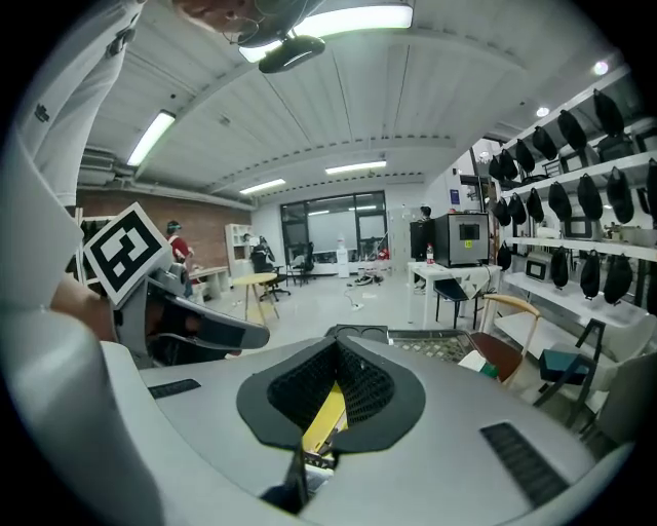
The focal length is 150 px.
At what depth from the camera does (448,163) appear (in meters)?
2.68

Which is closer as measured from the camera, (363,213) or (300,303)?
(300,303)

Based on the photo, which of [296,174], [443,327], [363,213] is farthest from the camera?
[363,213]

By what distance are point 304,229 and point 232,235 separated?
225.2 cm

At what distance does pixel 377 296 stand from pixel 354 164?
2.54 meters

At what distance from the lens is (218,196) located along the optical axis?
3653 millimetres

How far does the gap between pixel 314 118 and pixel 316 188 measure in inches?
114.01

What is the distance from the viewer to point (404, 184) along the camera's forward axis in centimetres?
409.4

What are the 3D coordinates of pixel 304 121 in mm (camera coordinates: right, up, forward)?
(-444, 2068, 1820)

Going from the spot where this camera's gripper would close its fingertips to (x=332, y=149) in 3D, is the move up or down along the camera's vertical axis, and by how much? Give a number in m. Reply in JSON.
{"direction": "up", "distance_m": 2.130}

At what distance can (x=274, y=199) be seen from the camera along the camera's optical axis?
4909 mm

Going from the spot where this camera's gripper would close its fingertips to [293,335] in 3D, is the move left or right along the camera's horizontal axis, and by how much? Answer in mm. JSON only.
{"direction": "left", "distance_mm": 502}

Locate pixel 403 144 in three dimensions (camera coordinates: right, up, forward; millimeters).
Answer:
(1253, 2104, 2265)

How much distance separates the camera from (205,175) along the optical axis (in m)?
2.67

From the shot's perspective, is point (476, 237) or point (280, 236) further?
point (280, 236)

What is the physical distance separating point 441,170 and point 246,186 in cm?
513.9

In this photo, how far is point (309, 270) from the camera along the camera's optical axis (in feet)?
14.92

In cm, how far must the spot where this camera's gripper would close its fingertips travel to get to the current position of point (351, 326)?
52.2

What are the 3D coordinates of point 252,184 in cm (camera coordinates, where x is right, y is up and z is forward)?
(-228.4, 213.0, 375.2)

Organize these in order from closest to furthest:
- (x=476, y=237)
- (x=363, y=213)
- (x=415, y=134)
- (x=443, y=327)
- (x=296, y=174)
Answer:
(x=476, y=237) < (x=443, y=327) < (x=415, y=134) < (x=296, y=174) < (x=363, y=213)

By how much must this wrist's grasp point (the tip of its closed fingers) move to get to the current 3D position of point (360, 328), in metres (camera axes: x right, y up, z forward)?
(0.108, -0.204, 0.455)

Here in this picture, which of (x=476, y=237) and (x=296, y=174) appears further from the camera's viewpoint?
(x=296, y=174)

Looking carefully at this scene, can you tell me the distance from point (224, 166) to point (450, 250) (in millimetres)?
4142

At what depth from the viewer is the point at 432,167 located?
3.35 metres

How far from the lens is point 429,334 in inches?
22.31

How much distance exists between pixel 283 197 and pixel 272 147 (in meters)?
2.57

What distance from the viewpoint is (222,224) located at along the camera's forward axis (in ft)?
13.01
